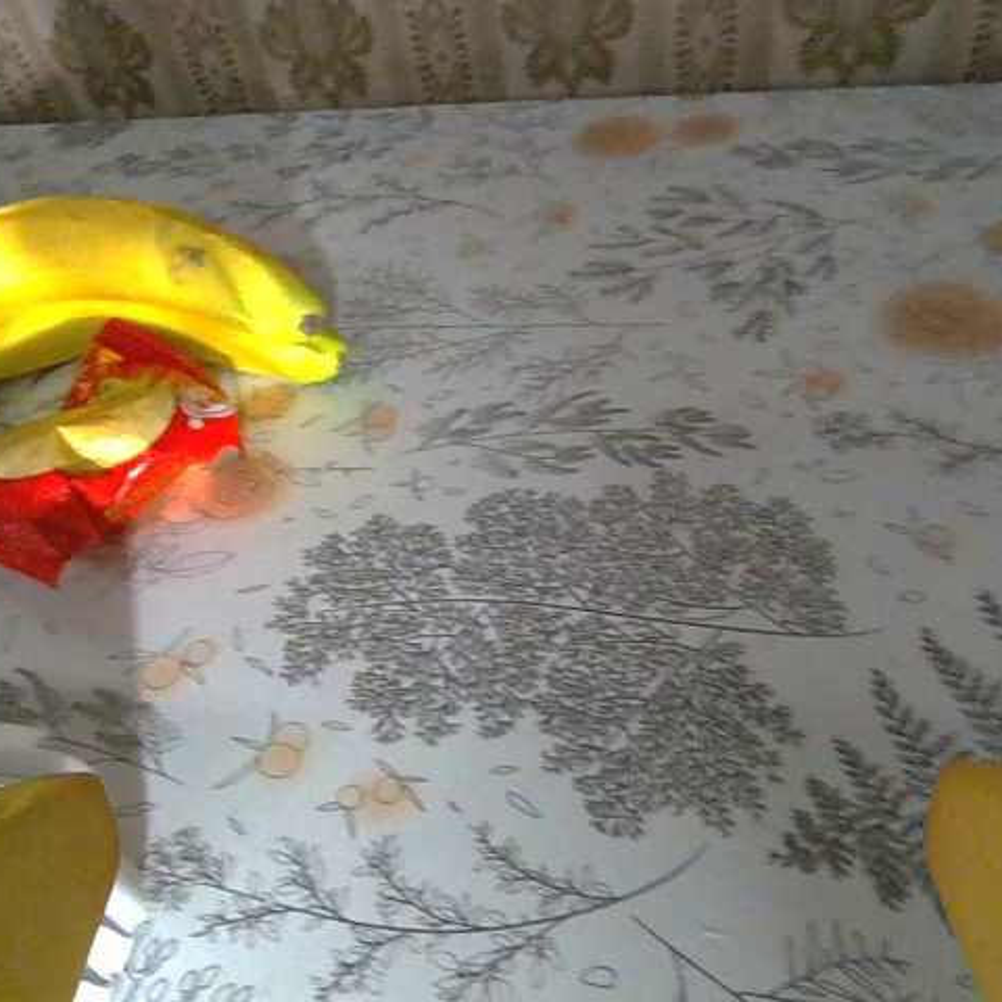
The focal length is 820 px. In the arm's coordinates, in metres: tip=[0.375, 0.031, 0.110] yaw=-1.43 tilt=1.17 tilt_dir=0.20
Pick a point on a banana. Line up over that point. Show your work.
Banana: at (15, 297)
Spot straight below the gripper: (582, 986)
Gap right in the image ≈ -0.181 m
Gap up in the image ≈ 0.210 m
Image right, in the arm's axes = (cos(yaw), sin(yaw)) = (cos(-1.43), sin(-1.43)) = (0.140, -0.990)
Image up, in the arm's axes = (-sin(yaw), cos(yaw)) = (0.990, 0.140)
Move = gap right × image right + gap up × image up = -0.181 × (0.140, -0.990) + 0.210 × (0.990, 0.140) = (0.183, 0.209) m
Target = tip + move = (0.375, 0.031) + (0.183, 0.209) = (0.558, 0.240) m
Length of the move = √(0.183² + 0.209²) = 0.278 m
Lined up before the move (within 0.02 m)? 0.278 ≥ 0.02, so no
